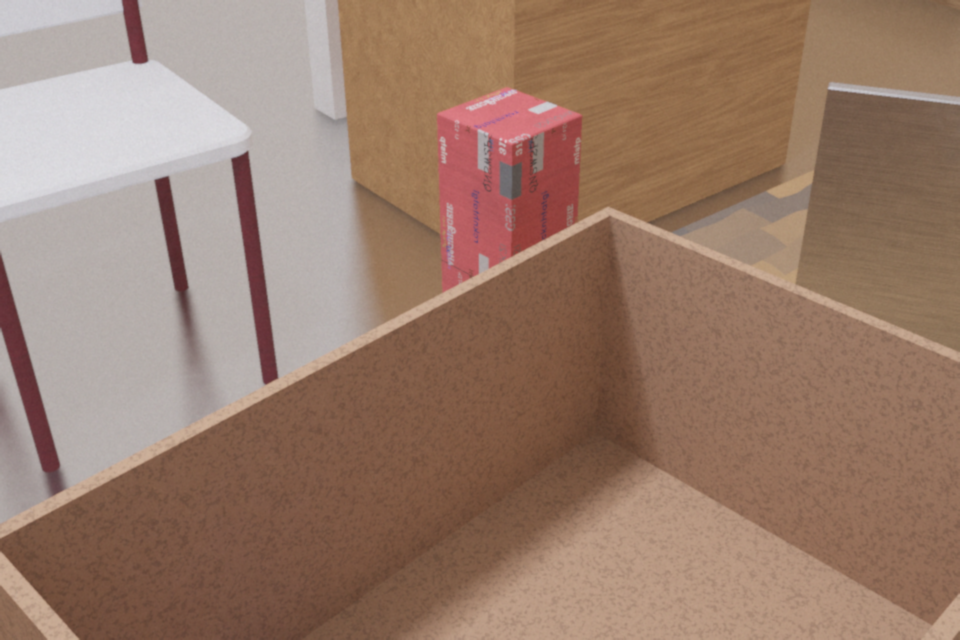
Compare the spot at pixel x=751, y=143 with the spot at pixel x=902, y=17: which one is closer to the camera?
the spot at pixel x=751, y=143

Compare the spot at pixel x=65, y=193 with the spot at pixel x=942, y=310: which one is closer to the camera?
the spot at pixel x=942, y=310

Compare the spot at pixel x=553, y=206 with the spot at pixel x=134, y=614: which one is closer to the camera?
the spot at pixel x=134, y=614

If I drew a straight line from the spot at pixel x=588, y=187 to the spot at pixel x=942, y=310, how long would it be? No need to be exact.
about 1.5 m

